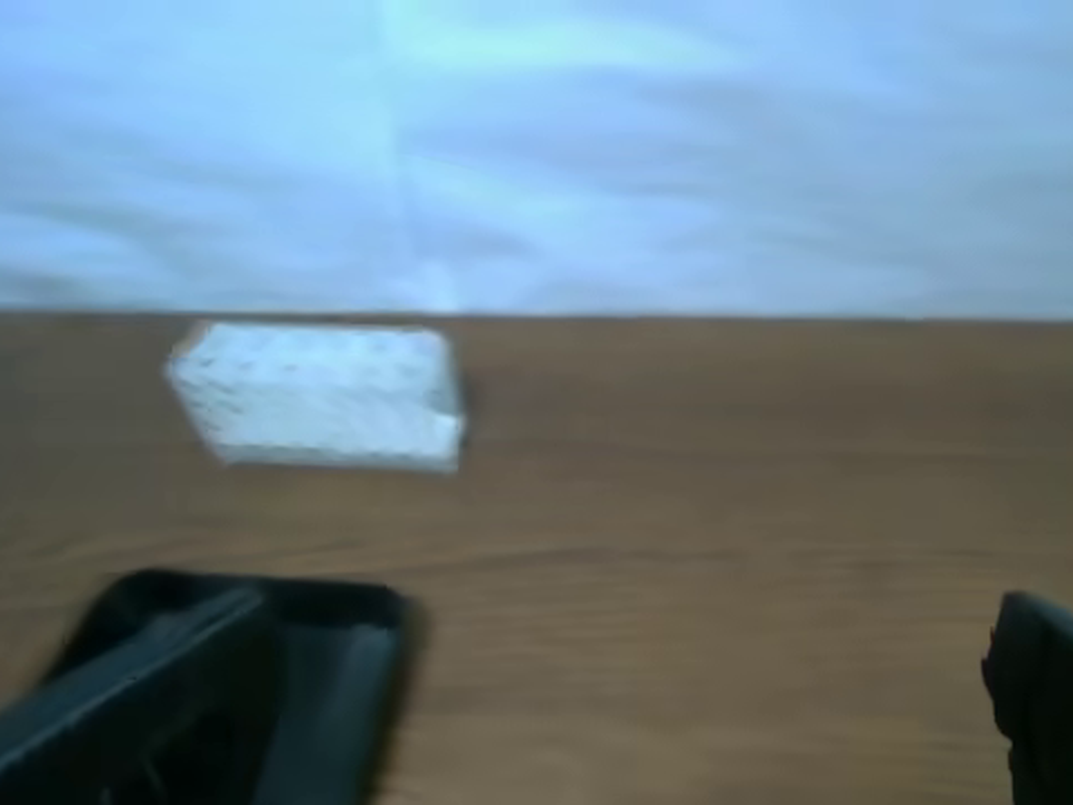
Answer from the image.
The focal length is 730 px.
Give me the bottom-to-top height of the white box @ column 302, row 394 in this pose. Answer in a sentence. Its top is 9.1 cm up.
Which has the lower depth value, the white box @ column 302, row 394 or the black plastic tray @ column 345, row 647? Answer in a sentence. The nearer one is the black plastic tray.
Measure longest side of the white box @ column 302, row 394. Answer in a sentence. I'd put the white box @ column 302, row 394 at 19.3 cm.
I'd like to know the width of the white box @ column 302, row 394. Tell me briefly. The white box @ column 302, row 394: about 10.3 cm.
